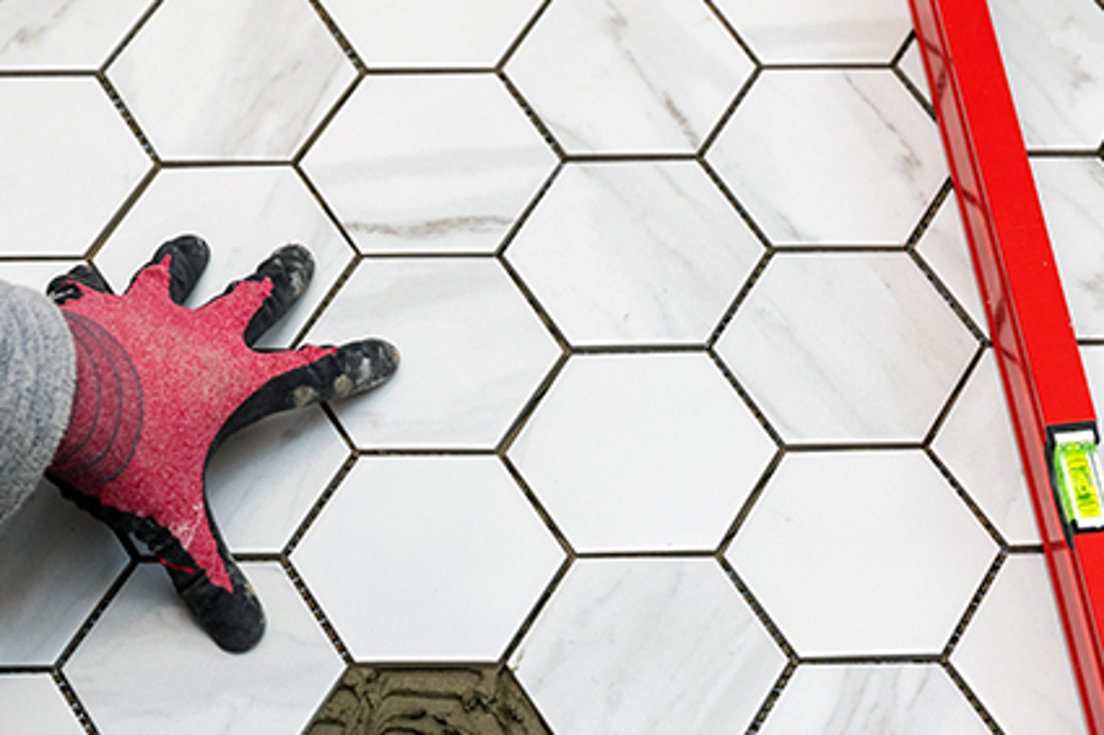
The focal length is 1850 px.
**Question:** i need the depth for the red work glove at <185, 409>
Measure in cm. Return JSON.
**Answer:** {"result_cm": 99.4}

